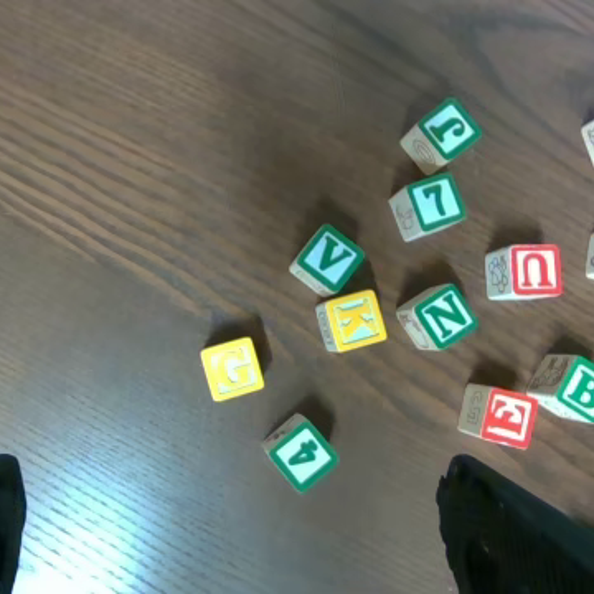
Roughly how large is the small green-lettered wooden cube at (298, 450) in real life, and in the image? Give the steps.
True size ≈ 3.5 cm
Edge pixels: (280, 428), (321, 477)
Apparent size = √((321 - 280)² + (477 - 428)²) = 64 px
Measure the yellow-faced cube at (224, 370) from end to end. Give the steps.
True size ≈ 3.1 cm
Edge pixels: (206, 376), (258, 361)
Apparent size = √((258 - 206)² + (376 - 361)²) = 54 px
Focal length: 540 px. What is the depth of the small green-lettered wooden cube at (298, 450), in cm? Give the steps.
Depth = focal length · true size / apparent size = 540 · 3.5 / 64 = 29.5 cm
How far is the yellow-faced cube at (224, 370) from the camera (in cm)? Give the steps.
Depth = focal length · true size / apparent size = 540 · 3.1 / 54 = 31.0 cm
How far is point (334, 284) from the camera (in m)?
0.31
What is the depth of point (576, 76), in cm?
35.8
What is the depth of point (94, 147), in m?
0.34
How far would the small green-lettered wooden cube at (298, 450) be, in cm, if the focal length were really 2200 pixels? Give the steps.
Depth = focal length · true size / apparent size = 2200 · 3.5 / 64 = 120.3 cm
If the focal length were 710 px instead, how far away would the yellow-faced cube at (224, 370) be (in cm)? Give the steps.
Depth = focal length · true size / apparent size = 710 · 3.1 / 54 = 40.8 cm
